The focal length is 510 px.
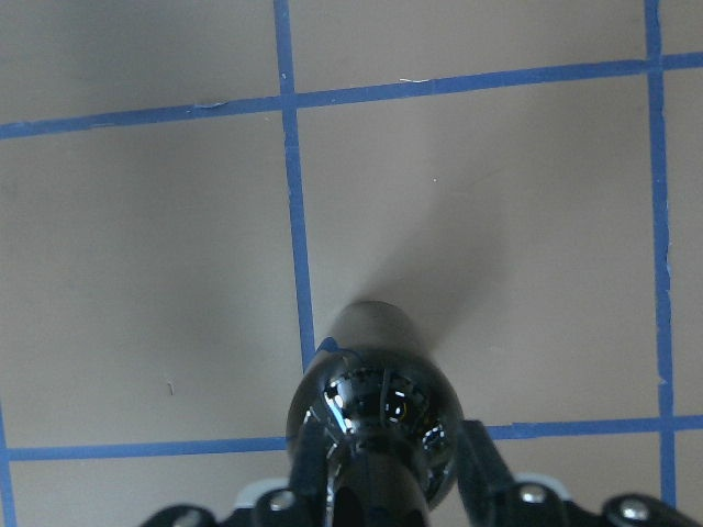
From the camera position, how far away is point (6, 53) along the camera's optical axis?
35.9 centimetres

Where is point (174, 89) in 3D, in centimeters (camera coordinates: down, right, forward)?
(-11.8, -12.7, 35.1)

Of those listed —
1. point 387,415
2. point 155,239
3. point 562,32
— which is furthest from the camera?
point 155,239

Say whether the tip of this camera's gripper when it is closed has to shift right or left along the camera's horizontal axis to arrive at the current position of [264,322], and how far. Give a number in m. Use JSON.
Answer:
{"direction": "left", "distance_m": 0.077}

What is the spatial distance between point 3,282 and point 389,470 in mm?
350

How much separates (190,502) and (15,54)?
346 millimetres

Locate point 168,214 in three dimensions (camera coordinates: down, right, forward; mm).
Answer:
(-32, -133, 358)

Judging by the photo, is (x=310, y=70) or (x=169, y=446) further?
(x=169, y=446)

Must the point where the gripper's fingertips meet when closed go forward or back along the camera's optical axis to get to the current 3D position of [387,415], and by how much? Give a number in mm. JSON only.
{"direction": "forward", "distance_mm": 20}

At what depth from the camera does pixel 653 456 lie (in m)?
0.344

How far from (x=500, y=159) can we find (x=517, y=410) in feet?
0.562

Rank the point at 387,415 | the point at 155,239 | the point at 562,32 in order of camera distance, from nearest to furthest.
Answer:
the point at 387,415, the point at 562,32, the point at 155,239

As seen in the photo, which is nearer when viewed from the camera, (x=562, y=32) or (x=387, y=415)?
(x=387, y=415)

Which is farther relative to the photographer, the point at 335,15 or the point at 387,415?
the point at 335,15

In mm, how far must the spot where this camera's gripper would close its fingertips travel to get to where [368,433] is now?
15

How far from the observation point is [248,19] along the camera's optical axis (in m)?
0.344

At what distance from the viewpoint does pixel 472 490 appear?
0.450 ft

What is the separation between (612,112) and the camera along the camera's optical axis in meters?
0.331

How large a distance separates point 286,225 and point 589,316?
215 mm

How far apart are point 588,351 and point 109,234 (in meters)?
0.343

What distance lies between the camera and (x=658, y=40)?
1.068ft

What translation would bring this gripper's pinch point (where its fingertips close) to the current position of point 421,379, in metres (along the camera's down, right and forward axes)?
(-0.014, 0.014, 0.036)

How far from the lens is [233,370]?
362 mm

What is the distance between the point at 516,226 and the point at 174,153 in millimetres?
241

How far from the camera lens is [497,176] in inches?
13.36

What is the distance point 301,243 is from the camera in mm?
352

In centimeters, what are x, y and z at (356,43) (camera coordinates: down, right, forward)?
(-14.5, -0.1, 34.0)
